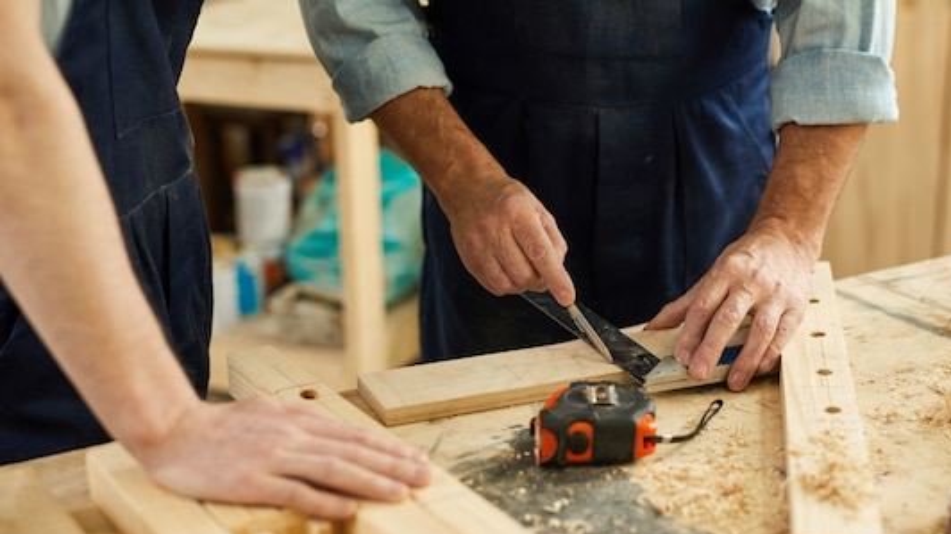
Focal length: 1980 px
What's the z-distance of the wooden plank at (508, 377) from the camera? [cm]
Its depth is about 182.4 cm.
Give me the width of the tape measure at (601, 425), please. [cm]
Around 6.8 cm, I'd say.
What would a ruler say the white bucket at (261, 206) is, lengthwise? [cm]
I make the white bucket at (261, 206) about 14.5 cm.
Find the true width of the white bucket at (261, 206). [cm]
I'd put it at 9.6 cm.
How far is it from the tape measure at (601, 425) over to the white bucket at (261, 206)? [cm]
It's about 185.2 cm.
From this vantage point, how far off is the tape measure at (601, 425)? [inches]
Close to 65.6 in.
